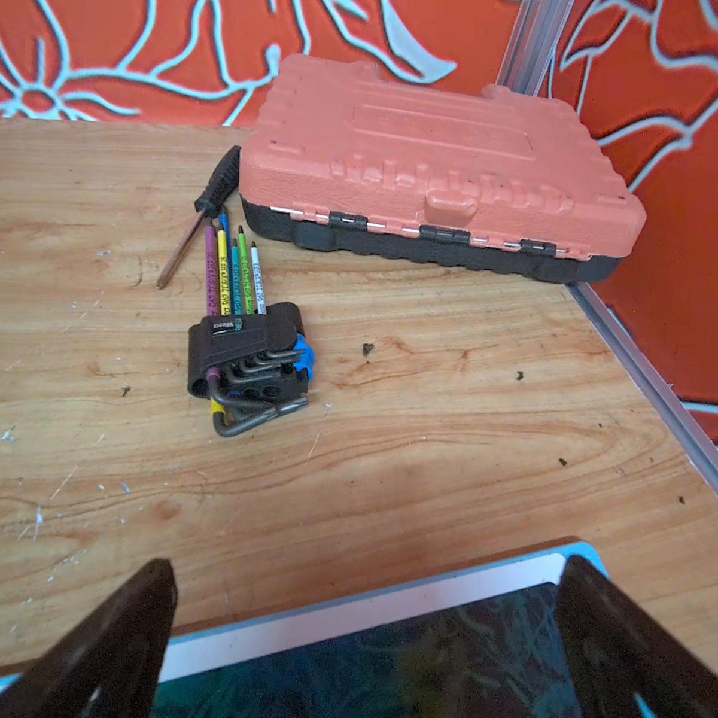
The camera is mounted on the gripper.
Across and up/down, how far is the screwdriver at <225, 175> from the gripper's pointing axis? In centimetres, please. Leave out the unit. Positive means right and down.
[-10.9, -6.5]
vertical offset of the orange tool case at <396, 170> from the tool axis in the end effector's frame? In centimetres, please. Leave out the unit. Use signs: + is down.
-7.1
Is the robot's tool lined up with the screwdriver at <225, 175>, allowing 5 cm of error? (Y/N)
N.
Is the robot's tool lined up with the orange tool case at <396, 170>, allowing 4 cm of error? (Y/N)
N.
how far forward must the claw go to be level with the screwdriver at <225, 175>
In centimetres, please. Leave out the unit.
25.5
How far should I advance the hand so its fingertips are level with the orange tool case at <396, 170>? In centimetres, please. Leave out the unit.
20.4
